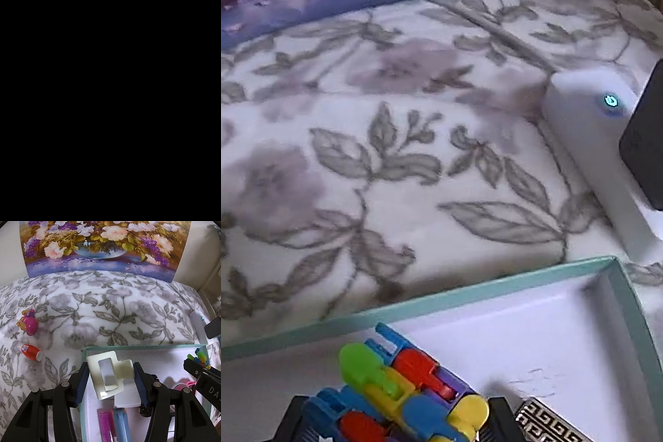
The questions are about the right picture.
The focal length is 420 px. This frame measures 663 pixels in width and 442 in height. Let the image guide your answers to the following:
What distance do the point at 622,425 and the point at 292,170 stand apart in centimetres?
22.1

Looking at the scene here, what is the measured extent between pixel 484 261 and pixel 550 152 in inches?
3.15

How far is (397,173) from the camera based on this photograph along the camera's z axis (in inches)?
9.18

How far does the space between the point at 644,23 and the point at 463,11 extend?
0.523 feet

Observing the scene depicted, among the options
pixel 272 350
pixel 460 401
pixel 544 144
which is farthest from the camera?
pixel 544 144

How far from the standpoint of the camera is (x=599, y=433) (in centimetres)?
16.0

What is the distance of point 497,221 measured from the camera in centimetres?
21.7

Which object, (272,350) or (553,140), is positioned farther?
(553,140)

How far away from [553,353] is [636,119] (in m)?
0.113

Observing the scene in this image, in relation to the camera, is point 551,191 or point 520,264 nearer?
point 520,264

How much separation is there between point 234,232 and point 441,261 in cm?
11.8

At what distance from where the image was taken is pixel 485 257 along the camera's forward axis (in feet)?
0.678

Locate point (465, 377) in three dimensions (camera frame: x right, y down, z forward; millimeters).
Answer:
(11, 67, 175)

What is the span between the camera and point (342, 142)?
246mm

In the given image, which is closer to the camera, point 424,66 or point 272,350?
point 272,350

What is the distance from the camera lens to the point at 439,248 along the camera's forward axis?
21.0 centimetres

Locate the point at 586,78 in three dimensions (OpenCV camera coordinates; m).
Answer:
(0.084, -0.085, 0.228)

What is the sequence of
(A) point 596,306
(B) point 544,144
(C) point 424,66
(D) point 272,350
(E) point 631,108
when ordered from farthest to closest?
(C) point 424,66 → (B) point 544,144 → (E) point 631,108 → (A) point 596,306 → (D) point 272,350

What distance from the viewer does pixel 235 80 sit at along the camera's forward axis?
11.40 inches

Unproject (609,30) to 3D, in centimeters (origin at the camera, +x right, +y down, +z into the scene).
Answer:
(13.9, -16.1, 30.5)

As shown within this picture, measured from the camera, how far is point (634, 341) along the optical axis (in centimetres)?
16.5

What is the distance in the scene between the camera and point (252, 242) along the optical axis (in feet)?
0.706
